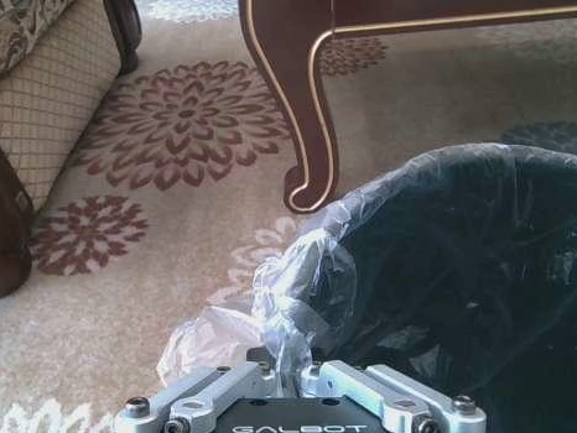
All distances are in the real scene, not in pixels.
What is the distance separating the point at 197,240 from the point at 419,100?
2.036 ft

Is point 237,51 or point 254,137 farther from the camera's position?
point 237,51

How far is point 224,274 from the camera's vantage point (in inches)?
30.40

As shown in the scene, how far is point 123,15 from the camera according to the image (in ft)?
4.223

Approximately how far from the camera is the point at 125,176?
3.282 ft

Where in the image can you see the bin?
[503,311]

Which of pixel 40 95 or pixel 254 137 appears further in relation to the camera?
pixel 254 137

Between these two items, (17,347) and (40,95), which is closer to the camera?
(17,347)

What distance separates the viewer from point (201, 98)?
4.052ft

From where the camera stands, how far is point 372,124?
107.5cm

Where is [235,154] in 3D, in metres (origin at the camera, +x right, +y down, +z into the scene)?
(-0.111, -0.130, 1.029)

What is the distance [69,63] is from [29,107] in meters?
0.209

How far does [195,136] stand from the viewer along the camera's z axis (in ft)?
3.604

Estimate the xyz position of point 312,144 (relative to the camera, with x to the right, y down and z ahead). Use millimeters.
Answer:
(37, -113, 782)

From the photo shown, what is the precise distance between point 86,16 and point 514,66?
3.321 ft

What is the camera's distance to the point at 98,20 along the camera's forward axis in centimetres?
115.7

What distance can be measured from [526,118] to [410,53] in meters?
0.399

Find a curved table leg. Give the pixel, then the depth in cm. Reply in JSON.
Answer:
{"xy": [294, 102], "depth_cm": 73.4}

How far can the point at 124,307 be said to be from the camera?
73.2 centimetres

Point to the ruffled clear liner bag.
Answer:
(276,301)
